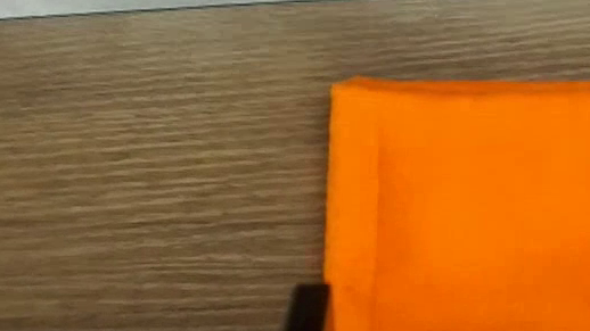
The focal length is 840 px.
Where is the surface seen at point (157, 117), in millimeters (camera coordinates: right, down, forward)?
(-48, -17, 313)

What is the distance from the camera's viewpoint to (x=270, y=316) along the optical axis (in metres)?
0.316

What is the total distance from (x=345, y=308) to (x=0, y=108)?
0.142 meters

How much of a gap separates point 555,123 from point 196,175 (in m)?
0.131

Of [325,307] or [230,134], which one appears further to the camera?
[230,134]

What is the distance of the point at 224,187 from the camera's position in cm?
31.3

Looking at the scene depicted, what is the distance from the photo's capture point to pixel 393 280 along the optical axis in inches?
11.83

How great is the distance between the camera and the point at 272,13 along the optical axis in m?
0.304

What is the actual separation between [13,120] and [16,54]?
2.3 centimetres

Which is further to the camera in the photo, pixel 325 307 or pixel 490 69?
pixel 490 69

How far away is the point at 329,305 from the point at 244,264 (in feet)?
0.560

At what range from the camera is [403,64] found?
302 millimetres

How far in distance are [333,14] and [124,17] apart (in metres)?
0.073

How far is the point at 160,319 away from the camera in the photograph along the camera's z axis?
0.321 meters

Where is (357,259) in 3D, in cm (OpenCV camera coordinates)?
(2.2, 3.3, 29.3)

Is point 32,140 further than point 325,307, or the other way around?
point 32,140

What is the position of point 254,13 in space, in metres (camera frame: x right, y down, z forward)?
(-0.013, -0.053, 0.305)

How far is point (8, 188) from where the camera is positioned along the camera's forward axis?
321 millimetres

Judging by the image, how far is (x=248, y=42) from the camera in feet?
1.006

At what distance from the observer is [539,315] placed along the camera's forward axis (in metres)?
0.299

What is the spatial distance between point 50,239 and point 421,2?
160 mm
